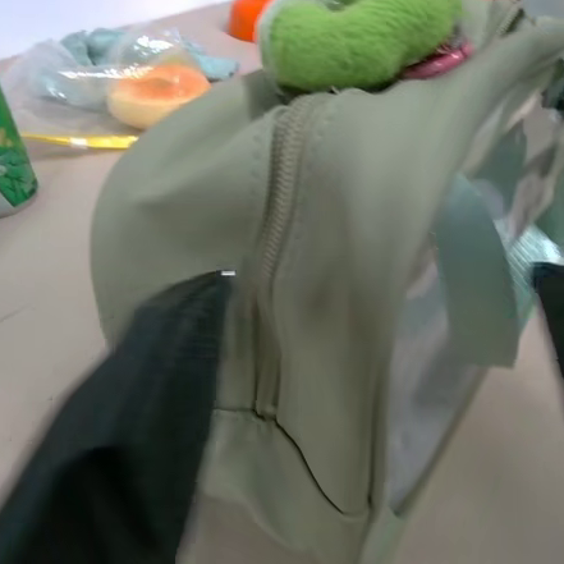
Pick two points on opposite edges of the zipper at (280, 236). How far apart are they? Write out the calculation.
Actual size ~ 6.8 cm
Edges: (257, 375), (305, 96)
Size in the image = sqrt((305 - 257)**2 + (375 - 96)**2) = 283 px
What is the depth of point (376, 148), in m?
0.10
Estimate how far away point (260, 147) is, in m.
0.11
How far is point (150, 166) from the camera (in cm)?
12.0
